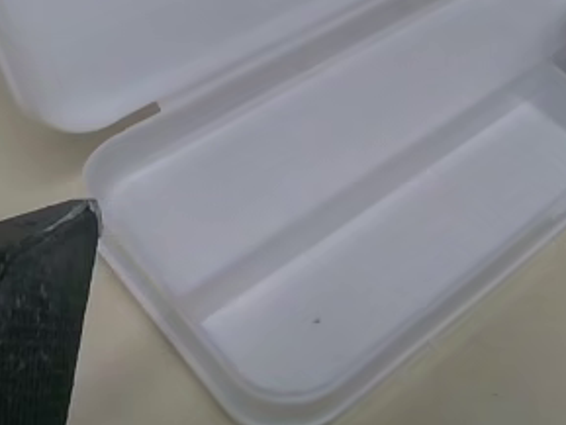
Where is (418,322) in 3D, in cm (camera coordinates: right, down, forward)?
(3.2, 2.6, 18.5)

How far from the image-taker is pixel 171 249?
0.635 ft

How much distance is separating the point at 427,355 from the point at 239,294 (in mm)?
46

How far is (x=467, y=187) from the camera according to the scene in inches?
8.29

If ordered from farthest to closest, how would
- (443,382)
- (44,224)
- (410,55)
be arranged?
(410,55), (443,382), (44,224)

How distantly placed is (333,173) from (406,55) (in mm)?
54

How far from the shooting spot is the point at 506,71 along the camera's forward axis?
9.36 inches

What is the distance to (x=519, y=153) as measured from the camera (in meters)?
0.219

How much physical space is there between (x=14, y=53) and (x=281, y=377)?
0.312ft

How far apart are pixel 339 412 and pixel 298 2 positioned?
117 millimetres

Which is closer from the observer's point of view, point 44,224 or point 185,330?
point 44,224

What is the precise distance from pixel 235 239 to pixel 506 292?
69mm

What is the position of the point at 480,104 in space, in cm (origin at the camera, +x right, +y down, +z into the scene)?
(6.0, -3.3, 22.9)

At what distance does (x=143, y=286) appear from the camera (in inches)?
7.39

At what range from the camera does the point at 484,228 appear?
0.666 ft

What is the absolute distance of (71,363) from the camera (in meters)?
0.095

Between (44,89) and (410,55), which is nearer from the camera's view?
(44,89)

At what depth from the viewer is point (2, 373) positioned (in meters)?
0.072

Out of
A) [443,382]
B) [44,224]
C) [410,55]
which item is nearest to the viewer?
[44,224]

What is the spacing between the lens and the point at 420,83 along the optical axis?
0.761 feet

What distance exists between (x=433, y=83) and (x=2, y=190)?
0.417ft

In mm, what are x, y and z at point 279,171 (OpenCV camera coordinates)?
(-1, -11, 209)
